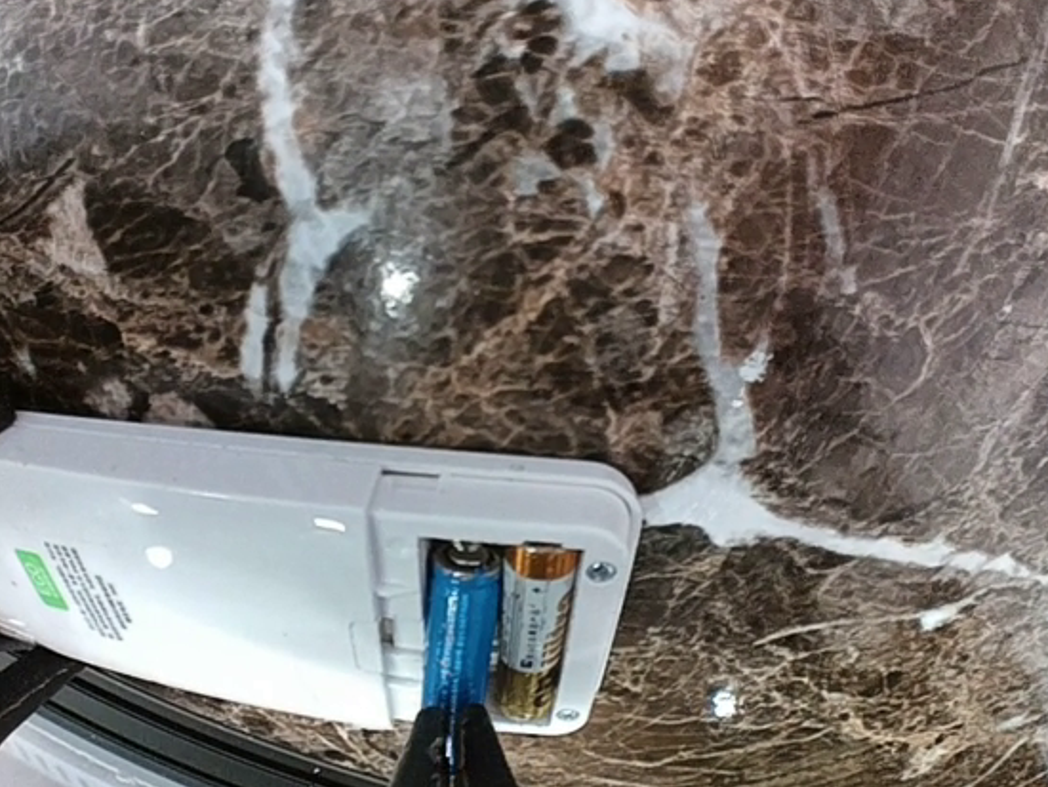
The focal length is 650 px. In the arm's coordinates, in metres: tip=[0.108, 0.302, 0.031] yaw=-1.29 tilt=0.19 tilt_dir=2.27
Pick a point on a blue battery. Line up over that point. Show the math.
Blue battery: at (463, 629)
Spot straight below the gripper: (472, 632)
Gap right in the image ≈ 0.001 m
Gap up in the image ≈ 0.019 m
Image right, in the arm's axes = (cos(yaw), sin(yaw)) = (cos(-1.29), sin(-1.29)) = (0.277, -0.961)
Image up, in the arm's axes = (-sin(yaw), cos(yaw)) = (0.961, 0.277)
Move = gap right · image right + gap up · image up = 0.001 · (0.277, -0.961) + 0.019 · (0.961, 0.277) = (0.019, 0.004) m
New position = tip + move = (0.108, 0.302) + (0.019, 0.004) = (0.127, 0.306) m
Length of the move = √(0.019² + 0.004²) = 0.019 m
Already lined up (within 0.02 m)? 0.019 < 0.02, so yes
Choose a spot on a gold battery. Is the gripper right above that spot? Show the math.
Gold battery: at (538, 629)
Spot straight below the gripper: (472, 632)
Gap right in the image ≈ 0.012 m
Gap up in the image ≈ 0.019 m
Image right, in the arm's axes = (cos(yaw), sin(yaw)) = (cos(-1.29), sin(-1.29)) = (0.277, -0.961)
Image up, in the arm's axes = (-sin(yaw), cos(yaw)) = (0.961, 0.277)
Move = gap right · image right + gap up · image up = 0.012 · (0.277, -0.961) + 0.019 · (0.961, 0.277) = (0.022, -0.006) m
New position = tip + move = (0.108, 0.302) + (0.022, -0.006) = (0.130, 0.296) m
Length of the move = √(0.022² + (-0.006)²) = 0.023 m
Lined up (within 0.02 m)? 0.023 ≥ 0.02, so no
